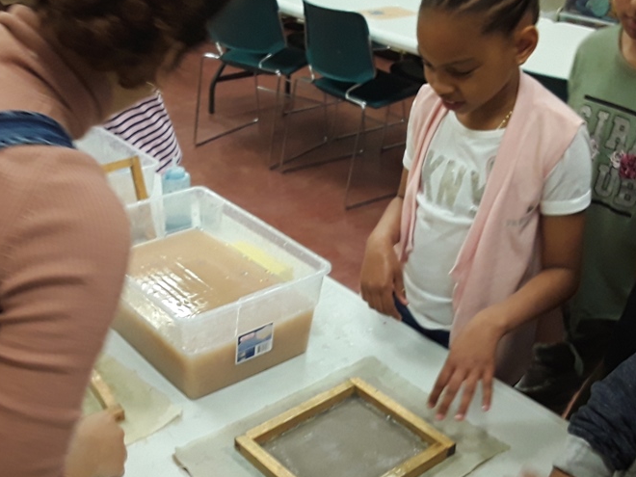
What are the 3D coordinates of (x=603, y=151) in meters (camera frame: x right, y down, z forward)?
(0.50, -0.15, 1.36)

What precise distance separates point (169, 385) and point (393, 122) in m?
3.65

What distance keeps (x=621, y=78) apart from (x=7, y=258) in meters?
1.13

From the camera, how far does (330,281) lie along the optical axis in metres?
1.40

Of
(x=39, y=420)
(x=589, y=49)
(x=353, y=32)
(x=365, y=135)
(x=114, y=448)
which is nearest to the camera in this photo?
(x=39, y=420)

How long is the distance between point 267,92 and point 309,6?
1.83m

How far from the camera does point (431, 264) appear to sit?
1341mm

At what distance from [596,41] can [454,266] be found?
0.51 meters

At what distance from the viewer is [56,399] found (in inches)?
21.7

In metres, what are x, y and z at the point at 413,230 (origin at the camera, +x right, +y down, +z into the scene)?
(0.17, -0.01, 1.35)

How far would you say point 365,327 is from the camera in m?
1.27

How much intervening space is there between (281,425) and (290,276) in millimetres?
313

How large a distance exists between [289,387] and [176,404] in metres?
0.17

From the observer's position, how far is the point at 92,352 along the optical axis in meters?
0.56

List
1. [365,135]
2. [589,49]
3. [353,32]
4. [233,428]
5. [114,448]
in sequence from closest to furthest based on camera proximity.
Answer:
[114,448] → [233,428] → [589,49] → [353,32] → [365,135]

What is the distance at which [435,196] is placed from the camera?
4.32ft

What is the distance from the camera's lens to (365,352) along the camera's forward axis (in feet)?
3.96

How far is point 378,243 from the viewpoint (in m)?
1.31

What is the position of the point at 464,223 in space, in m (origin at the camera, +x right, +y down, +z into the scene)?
(0.24, -0.03, 1.27)

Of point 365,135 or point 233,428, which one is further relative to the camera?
point 365,135

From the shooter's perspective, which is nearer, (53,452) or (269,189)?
(53,452)

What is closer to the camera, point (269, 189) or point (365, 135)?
point (269, 189)

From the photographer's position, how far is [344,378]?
1126mm
